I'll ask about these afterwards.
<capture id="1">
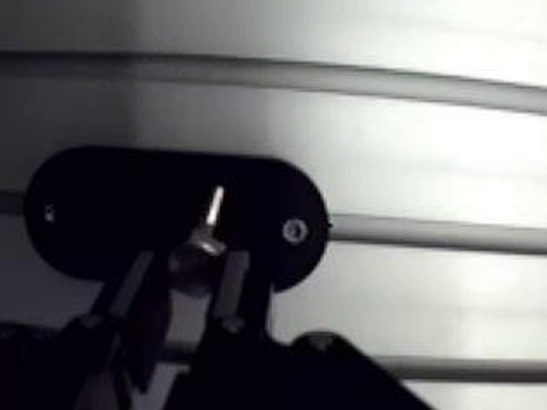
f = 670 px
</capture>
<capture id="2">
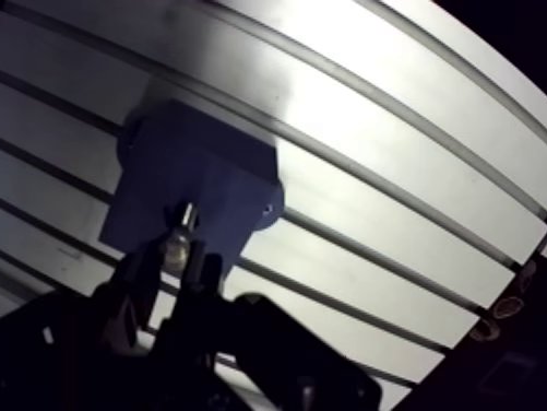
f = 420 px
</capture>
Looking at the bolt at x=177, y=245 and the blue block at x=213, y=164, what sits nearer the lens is the bolt.
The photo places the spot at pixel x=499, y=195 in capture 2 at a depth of 28 cm.
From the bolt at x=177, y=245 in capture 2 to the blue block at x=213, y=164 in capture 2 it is 5 cm.
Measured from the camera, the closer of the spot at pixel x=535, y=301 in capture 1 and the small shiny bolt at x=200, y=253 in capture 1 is the small shiny bolt at x=200, y=253 in capture 1.
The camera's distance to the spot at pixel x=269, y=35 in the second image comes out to 25 cm.
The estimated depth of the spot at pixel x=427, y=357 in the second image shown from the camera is 35 cm.
